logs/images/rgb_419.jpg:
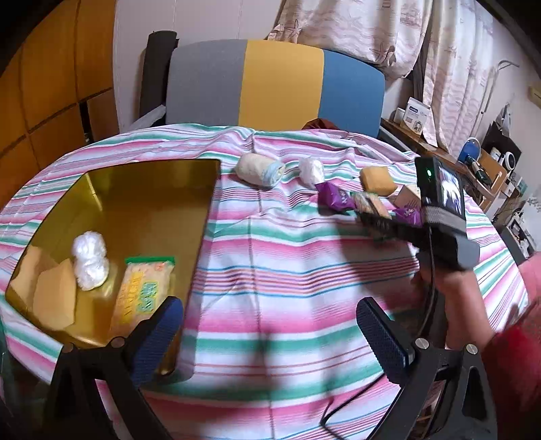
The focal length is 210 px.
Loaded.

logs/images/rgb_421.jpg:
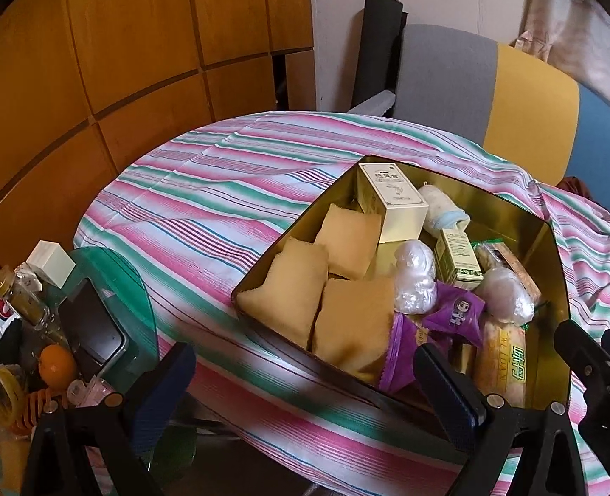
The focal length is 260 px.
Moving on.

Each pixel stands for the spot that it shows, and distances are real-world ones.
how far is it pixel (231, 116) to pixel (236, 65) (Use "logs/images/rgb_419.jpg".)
The real-world distance between pixel (231, 116) and pixel (236, 65) is approximately 10.3 in.
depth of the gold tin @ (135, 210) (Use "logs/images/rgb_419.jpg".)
From where the picture was taken, the gold tin @ (135, 210) is about 10.4 in away.
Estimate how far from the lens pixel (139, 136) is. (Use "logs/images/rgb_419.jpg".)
The depth of pixel (139, 136) is 16.5 in.
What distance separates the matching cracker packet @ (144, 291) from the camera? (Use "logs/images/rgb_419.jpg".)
The distance from the camera to the matching cracker packet @ (144, 291) comes out to 6.2 in.
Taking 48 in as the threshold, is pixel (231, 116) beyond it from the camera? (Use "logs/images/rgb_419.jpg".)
no
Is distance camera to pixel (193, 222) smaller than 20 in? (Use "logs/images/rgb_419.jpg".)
yes
